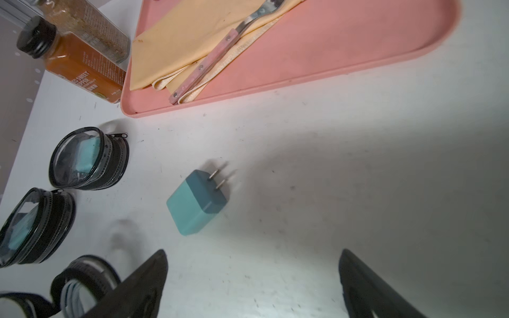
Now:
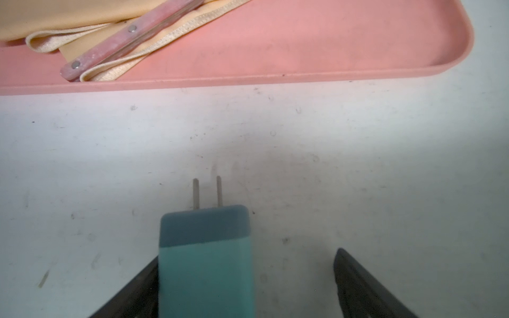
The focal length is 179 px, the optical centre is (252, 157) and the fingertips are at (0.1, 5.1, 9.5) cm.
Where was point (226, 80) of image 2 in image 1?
[254, 90]
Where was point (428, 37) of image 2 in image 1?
[423, 21]
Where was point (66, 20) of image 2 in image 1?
[168, 69]
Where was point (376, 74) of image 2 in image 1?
[366, 65]
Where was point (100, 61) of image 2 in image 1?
[186, 90]
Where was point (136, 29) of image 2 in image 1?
[202, 67]
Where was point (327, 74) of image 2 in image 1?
[325, 73]
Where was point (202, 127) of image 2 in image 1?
[241, 124]
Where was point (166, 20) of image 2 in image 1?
[218, 56]
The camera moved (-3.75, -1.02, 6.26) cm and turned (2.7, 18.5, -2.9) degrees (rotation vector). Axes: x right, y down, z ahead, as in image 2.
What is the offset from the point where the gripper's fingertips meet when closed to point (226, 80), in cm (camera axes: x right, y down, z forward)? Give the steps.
Same point in image 1: (254, 90)
Lens distortion: small
Without the rotation = (254, 90) rotated by (-2.7, -18.5, 2.9) degrees = (198, 95)
Disparity in x = 198 − 226 = -28 px
Pixels from centre = 198 − 252 = -54 px
Depth = (focal length × move right − pixels from centre × move ahead) / disparity = (179 × (-3.75) − (-54) × 6.26) / (-28) = (-671.25 − (-338.04)) / (-28) = -333.21 / (-28) = 11.9 cm
Right of the camera ≈ -1.8 cm
Down from the camera ≈ -4.8 cm
Offset = (right, down, depth) − fingertips = (-1.8, -4.8, 11.9) − (0.1, 5.1, 9.5) = (-1.9, -9.9, 2.4) cm
Would the fingertips close on that exact spot? no
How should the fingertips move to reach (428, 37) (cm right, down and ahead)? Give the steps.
Same point in image 1: (423, 21)
Lens distortion: small
Without the rotation = (423, 21) rotated by (-2.7, -18.5, 2.9) degrees = (338, 65)
Disparity in x = 338 − 428 = -90 px
Pixels from centre = 338 − 252 = 86 px
Depth = (focal length × move right − pixels from centre × move ahead) / disparity = (179 × (-3.75) − 86 × 6.26) / (-90) = (-671.25 − 538.36) / (-90) = -1209.61 / (-90) = 13.4 cm
Right of the camera ≈ 13.2 cm
Down from the camera ≈ -8.4 cm
Offset = (right, down, depth) − fingertips = (13.2, -8.4, 13.4) − (0.1, 5.1, 9.5) = (13.1, -13.5, 3.9) cm
Would the fingertips close on that exact spot? no
